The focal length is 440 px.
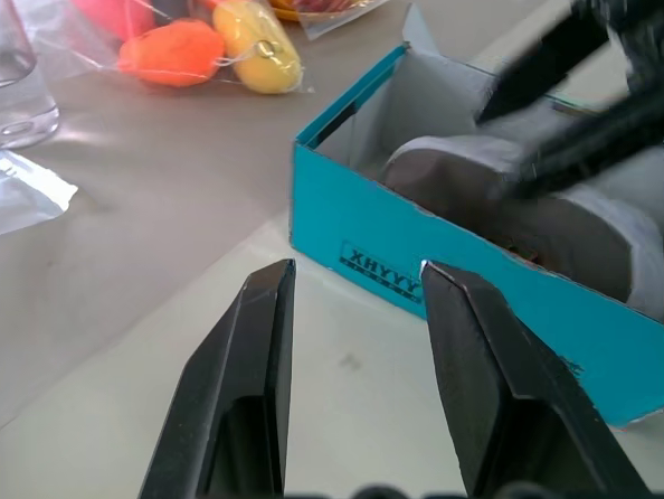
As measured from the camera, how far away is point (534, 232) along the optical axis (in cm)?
21.4

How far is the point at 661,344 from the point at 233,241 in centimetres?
20.6

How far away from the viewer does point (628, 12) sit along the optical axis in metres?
0.153

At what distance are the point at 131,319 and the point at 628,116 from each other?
0.744 ft

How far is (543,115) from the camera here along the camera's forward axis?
0.791ft

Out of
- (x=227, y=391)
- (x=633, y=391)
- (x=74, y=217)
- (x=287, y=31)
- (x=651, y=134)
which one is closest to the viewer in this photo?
(x=227, y=391)

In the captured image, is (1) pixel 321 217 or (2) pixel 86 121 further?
(2) pixel 86 121

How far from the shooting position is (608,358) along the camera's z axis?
0.183 metres

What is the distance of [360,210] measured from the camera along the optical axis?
202mm

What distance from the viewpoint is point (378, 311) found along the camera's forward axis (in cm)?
24.1

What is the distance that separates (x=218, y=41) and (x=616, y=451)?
314 mm

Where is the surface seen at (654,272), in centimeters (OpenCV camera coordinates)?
(15.0, 1.1, 20.5)

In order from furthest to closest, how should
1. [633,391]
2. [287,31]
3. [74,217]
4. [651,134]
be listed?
[287,31] → [74,217] → [633,391] → [651,134]

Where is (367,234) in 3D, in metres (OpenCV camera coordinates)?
(0.017, -0.007, 0.210)

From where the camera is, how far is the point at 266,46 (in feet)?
0.997

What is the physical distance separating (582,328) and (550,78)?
11.6 cm

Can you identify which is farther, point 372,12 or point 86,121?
point 372,12

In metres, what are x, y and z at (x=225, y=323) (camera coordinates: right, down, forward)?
(-0.017, 0.012, 0.071)

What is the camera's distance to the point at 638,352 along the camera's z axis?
0.570 ft

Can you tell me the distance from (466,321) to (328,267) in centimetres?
17.5

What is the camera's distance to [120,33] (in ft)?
0.928

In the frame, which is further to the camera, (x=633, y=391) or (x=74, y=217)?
(x=74, y=217)

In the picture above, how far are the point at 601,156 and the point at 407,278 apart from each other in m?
0.102
